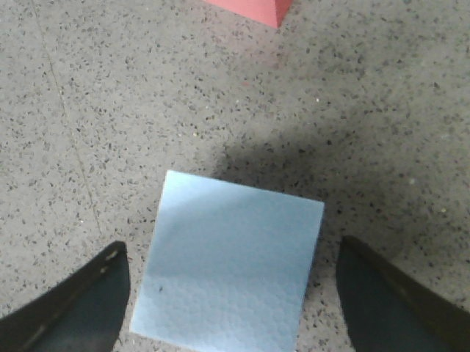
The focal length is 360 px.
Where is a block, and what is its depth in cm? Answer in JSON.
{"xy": [222, 290], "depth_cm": 12.8}
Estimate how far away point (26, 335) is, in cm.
6.5
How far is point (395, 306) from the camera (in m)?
0.08
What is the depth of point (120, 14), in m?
0.22
